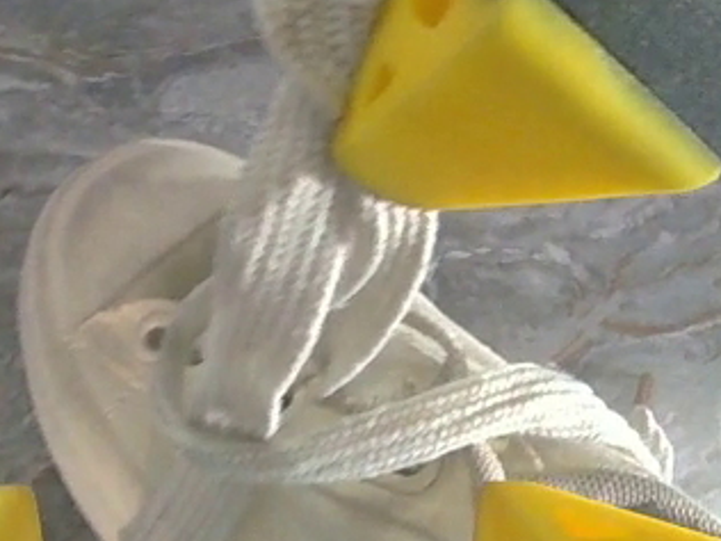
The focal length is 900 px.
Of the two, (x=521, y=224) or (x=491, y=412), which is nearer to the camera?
(x=491, y=412)

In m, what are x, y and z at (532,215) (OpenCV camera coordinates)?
(0.056, -0.019, 0.305)

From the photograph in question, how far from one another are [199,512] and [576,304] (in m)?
0.142

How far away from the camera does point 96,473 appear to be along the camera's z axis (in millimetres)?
208

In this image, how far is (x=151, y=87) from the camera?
0.328 m

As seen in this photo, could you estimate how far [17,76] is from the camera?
0.329 meters

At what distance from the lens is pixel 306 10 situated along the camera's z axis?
0.102 meters

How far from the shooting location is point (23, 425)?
0.250 m

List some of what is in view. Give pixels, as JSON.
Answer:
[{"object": "white laces", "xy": [279, 245]}]

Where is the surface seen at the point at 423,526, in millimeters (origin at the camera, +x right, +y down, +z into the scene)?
(10, 44, 160)

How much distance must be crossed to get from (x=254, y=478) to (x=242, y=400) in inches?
1.06

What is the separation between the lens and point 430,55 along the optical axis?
0.300 ft

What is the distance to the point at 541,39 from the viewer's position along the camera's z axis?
0.272 feet

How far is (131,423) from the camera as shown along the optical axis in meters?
0.207

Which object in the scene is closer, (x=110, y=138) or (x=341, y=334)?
(x=341, y=334)

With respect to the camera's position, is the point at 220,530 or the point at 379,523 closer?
the point at 379,523

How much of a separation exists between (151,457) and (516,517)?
0.134 meters
